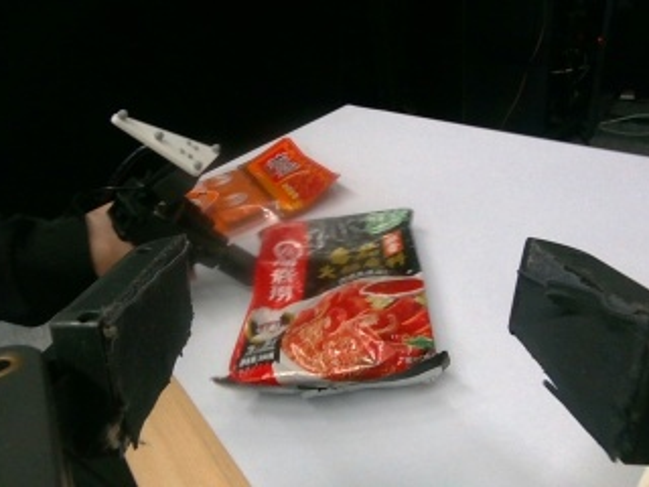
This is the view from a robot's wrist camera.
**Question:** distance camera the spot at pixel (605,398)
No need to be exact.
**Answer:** 7 centimetres

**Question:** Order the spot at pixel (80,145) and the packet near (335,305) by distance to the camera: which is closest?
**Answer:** The packet near (335,305)

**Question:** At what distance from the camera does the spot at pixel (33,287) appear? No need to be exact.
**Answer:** 34 centimetres

